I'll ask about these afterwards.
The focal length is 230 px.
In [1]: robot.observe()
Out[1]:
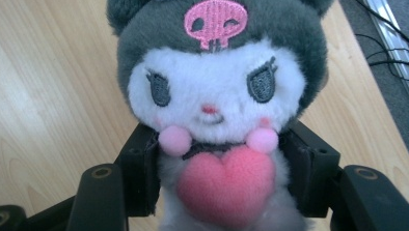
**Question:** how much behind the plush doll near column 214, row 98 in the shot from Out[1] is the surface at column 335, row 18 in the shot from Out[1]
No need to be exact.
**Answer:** about 259 mm

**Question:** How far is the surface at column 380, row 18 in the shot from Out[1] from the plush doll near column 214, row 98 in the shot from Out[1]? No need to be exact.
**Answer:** about 1227 mm

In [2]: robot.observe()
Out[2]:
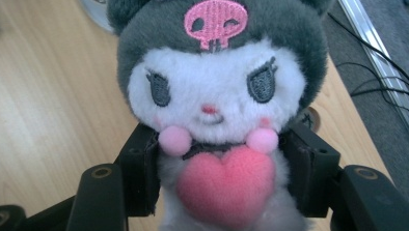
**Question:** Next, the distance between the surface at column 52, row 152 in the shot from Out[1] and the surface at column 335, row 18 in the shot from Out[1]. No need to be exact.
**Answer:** about 436 mm

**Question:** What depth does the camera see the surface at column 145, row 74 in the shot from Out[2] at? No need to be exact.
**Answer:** about 75 mm

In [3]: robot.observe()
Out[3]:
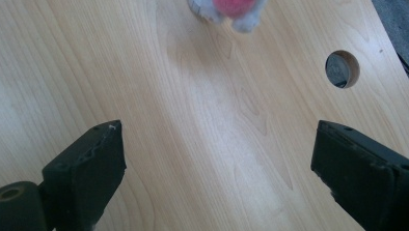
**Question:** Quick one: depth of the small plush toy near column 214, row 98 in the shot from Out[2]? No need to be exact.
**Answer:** about 73 mm

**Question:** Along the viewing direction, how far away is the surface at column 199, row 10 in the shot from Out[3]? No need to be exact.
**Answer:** about 250 mm

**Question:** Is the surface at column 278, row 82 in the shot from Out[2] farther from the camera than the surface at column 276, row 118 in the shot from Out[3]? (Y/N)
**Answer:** N

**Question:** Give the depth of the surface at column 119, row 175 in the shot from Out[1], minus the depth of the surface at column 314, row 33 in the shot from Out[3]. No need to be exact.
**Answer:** -220 mm

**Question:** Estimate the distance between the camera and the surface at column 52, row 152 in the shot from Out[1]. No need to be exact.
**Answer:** about 288 mm

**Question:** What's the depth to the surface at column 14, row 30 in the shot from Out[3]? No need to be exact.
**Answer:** about 224 mm

